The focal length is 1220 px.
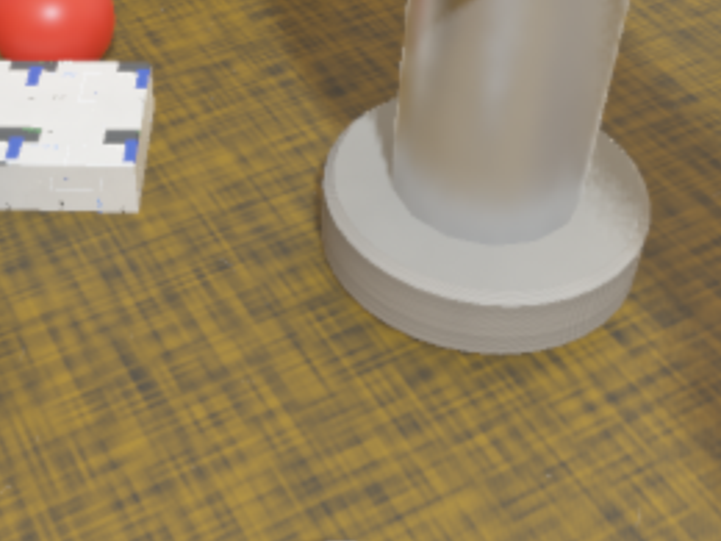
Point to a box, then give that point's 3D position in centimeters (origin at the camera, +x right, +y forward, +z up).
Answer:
(51, 134), at (-13.3, 51.1, 5.8)

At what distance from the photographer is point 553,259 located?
468 mm

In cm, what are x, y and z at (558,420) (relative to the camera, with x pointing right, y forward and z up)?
(7.1, 46.1, -5.3)

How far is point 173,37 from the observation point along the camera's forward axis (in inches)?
24.05

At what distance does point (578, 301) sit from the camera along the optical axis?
0.465 metres

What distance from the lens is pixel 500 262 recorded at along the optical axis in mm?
465

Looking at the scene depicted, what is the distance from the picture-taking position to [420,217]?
0.477m

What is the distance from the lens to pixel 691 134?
1.898 ft

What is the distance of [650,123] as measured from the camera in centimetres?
58.3

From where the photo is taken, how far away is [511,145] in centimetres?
43.5
